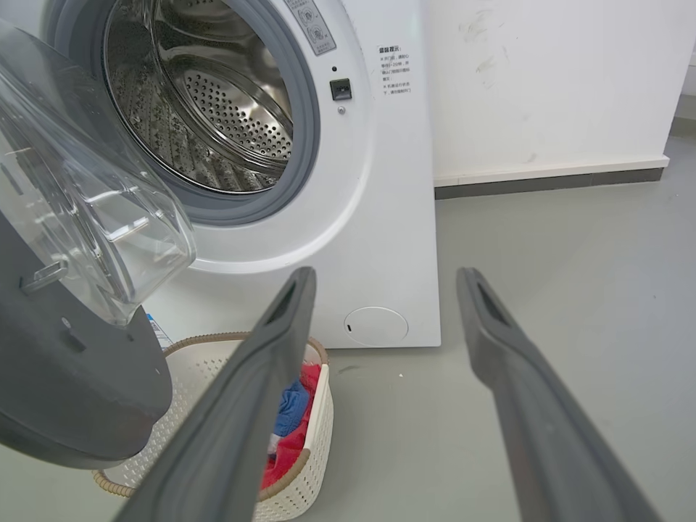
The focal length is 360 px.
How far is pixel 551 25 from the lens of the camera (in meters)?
0.776

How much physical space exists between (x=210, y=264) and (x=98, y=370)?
1.228 feet

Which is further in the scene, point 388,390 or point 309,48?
point 388,390

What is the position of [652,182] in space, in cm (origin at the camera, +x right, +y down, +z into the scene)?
(89.4, -23.2, 96.0)

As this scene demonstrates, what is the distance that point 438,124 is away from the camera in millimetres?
953

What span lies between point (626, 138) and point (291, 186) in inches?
37.66

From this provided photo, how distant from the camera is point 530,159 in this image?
975mm

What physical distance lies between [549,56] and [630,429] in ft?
2.699

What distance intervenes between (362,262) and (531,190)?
2.469 ft

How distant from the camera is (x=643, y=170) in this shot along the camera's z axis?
94.0 cm

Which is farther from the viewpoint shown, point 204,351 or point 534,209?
point 534,209

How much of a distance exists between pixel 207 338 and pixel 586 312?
711 mm

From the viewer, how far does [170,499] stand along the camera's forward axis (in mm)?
57

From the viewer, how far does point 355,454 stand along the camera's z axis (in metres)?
0.560

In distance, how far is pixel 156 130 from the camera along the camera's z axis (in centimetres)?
75.3

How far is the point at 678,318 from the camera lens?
61.3cm

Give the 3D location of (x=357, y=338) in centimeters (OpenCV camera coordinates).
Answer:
(1.7, 14.2, 65.9)

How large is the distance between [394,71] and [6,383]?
1.269 ft

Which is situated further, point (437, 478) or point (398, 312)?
point (398, 312)

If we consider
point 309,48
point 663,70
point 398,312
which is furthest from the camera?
point 663,70

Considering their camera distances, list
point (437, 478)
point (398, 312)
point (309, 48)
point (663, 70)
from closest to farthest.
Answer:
1. point (309, 48)
2. point (437, 478)
3. point (398, 312)
4. point (663, 70)

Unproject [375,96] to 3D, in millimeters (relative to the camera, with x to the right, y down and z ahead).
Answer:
(29, -180, 387)

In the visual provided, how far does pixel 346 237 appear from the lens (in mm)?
516
